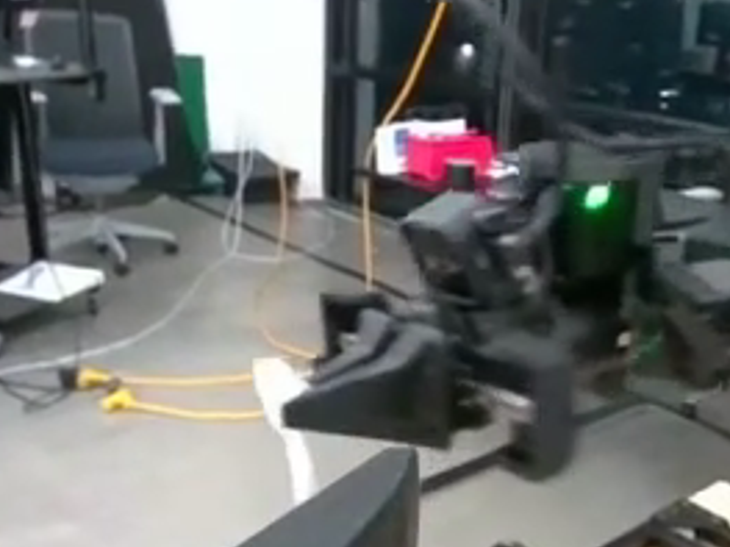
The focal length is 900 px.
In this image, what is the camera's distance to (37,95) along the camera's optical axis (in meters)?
3.874

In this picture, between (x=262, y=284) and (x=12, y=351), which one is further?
(x=262, y=284)

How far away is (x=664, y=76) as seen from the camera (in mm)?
4003

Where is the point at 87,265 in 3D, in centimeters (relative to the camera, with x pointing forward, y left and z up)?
(423.7, 120.8, 2.8)

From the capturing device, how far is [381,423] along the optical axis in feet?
1.388

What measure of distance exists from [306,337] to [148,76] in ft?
7.990

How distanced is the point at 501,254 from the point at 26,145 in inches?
140.86

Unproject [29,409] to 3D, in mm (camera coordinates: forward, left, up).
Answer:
(3058, 1062, -444)

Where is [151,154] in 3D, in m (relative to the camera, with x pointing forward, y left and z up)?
(4.357, 0.953, 0.538)

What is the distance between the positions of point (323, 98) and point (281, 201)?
686 mm

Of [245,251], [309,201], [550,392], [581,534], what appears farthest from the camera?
[309,201]

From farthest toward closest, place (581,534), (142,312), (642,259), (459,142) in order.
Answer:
(142,312), (459,142), (581,534), (642,259)

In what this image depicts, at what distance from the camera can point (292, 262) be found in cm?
467.2

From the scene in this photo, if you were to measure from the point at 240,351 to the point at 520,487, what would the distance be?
4.499 feet

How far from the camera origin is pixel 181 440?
2.867 m

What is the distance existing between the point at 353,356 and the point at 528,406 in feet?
0.335

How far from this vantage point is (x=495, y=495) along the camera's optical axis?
8.364 ft

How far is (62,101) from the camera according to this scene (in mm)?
4002

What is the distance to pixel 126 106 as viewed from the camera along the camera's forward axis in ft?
13.880

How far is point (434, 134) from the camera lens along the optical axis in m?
2.994

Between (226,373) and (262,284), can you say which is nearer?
(226,373)

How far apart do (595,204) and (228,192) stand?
17.899 ft

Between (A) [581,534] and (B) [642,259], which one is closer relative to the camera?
(B) [642,259]
